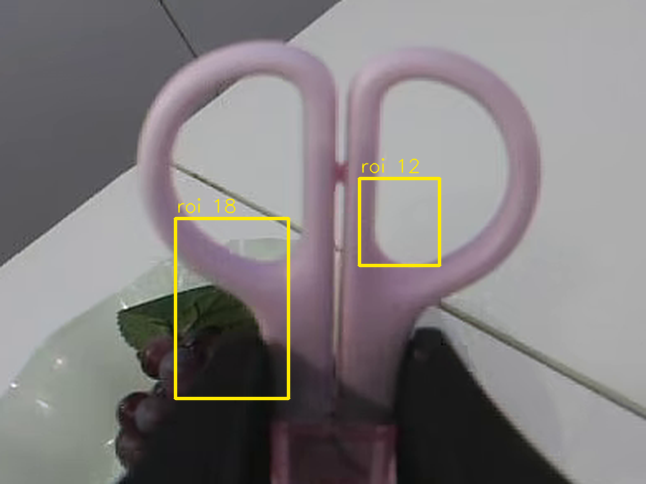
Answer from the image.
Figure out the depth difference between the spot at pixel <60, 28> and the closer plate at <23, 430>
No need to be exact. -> ~0.63 m.
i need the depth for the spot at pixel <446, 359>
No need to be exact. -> ~0.11 m.
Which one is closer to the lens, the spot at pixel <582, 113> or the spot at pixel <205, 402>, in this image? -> The spot at pixel <205, 402>.
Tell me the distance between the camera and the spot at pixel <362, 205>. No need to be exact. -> ~0.11 m.
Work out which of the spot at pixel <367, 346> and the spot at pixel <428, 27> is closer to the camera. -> The spot at pixel <367, 346>.
